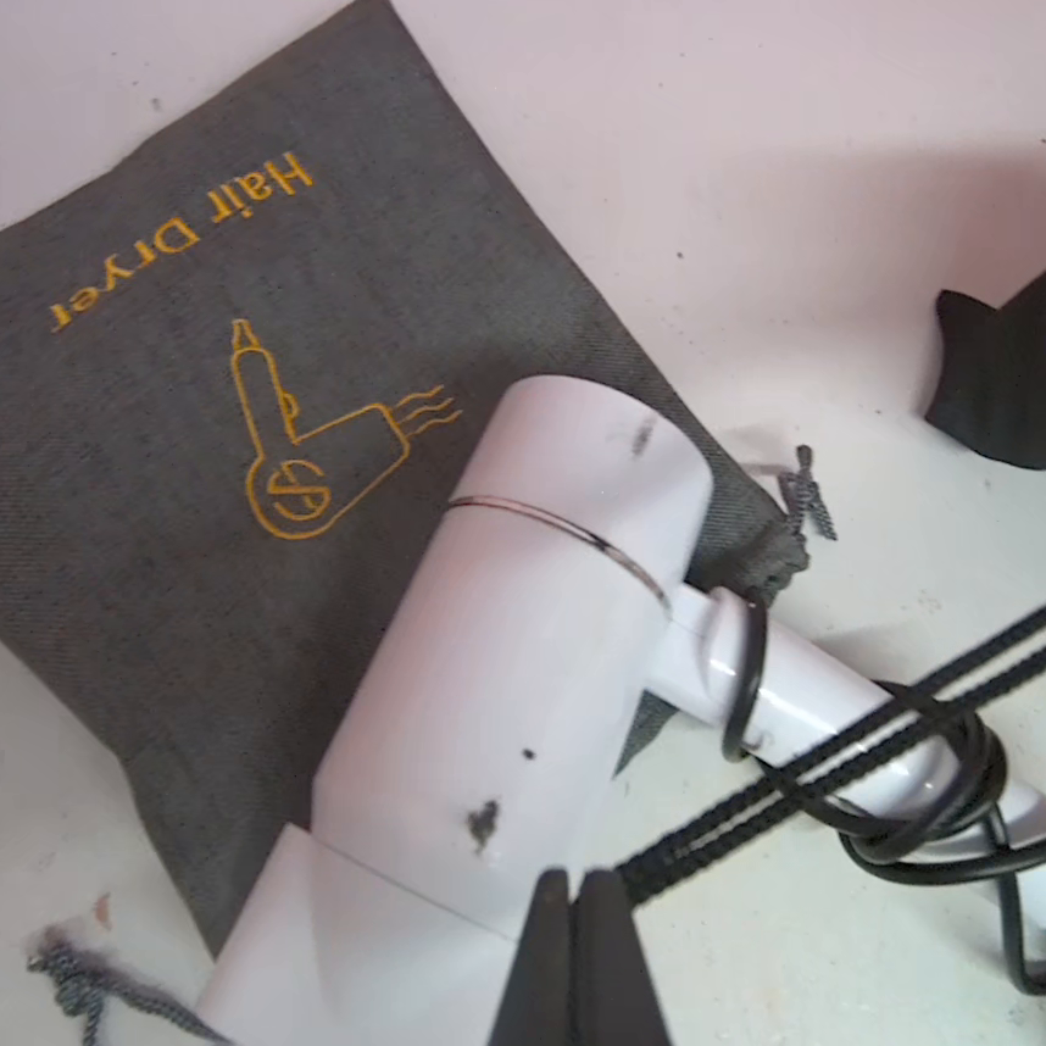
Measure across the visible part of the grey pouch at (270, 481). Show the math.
Real span ≈ 19.0 cm
Edge pixels: (24, 658), (573, 264)
Apparent span = √((573 − 24)² + (658 − 264)²) = 676 px
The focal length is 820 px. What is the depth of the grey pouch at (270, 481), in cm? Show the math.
Distance from the camera = focal length × real span ÷ apparent span = 820 × 19.0 ÷ 676 = 23.0 cm
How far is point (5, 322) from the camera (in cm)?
23.7
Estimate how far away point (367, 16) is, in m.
0.29
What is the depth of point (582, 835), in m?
0.18
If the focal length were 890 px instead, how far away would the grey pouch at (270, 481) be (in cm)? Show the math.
Distance from the camera = focal length × real span ÷ apparent span = 890 × 19.0 ÷ 676 = 25.0 cm
